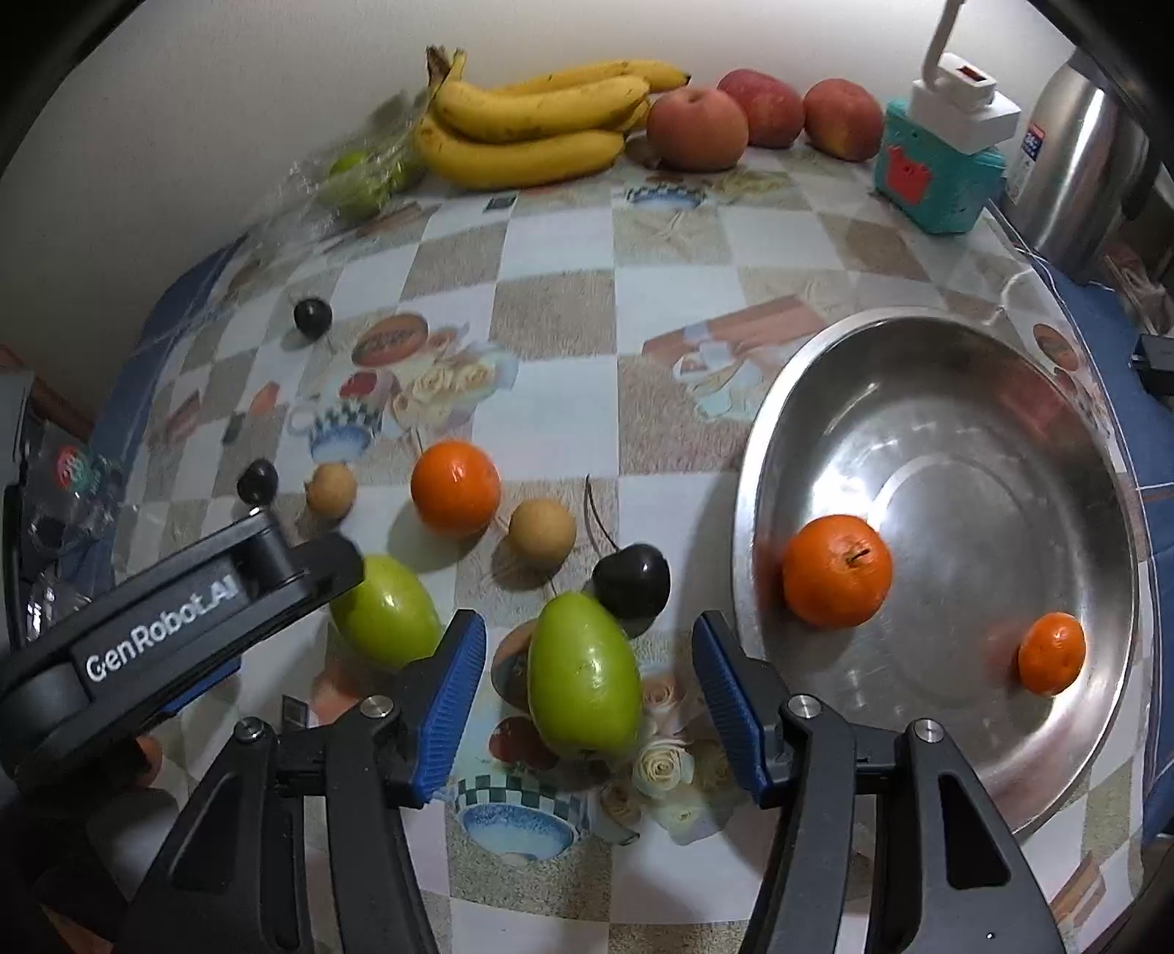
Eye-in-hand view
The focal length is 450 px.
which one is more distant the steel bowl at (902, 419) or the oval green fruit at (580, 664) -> The more distant is the steel bowl.
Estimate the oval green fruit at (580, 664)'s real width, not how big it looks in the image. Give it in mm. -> Somewhere near 35 millimetres.
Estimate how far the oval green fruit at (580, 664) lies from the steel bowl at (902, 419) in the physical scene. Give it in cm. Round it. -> Around 18 centimetres.
